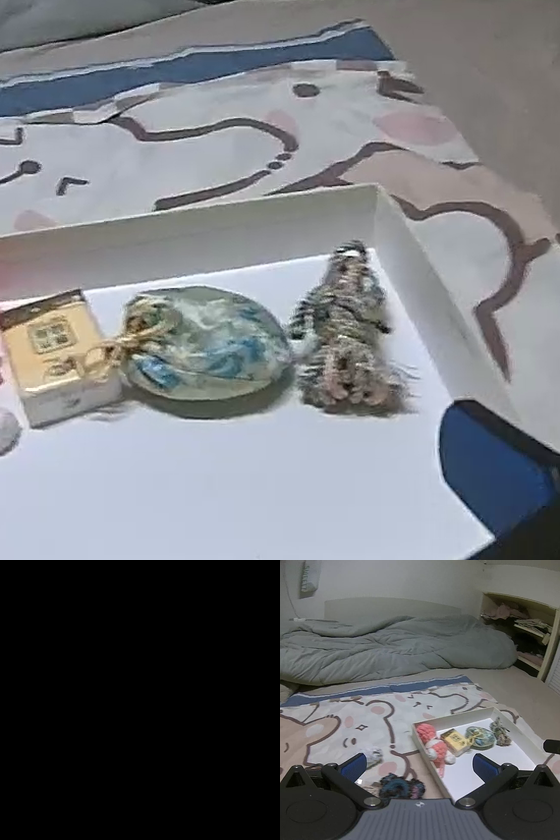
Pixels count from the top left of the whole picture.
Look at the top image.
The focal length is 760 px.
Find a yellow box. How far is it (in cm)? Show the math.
Position in the image: (56, 353)
Opposite edges: (6, 377), (104, 339)
Apparent span = √((104 - 6)² + (377 - 339)²) = 105 px
Actual span ≈ 5.6 cm
Depth = focal length · actual span / apparent span = 760 · 5.6 / 105 = 40.5 cm
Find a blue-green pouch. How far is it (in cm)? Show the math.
Position in the image: (217, 348)
Opposite edges: (112, 349), (287, 340)
Apparent span = √((287 - 112)² + (349 - 340)²) = 175 px
Actual span ≈ 9.1 cm
Depth = focal length · actual span / apparent span = 760 · 9.1 / 175 = 39.5 cm
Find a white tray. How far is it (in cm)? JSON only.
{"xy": [187, 221], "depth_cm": 46.6}
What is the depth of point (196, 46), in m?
0.751
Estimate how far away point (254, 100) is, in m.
0.635
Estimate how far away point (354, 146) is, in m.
0.572
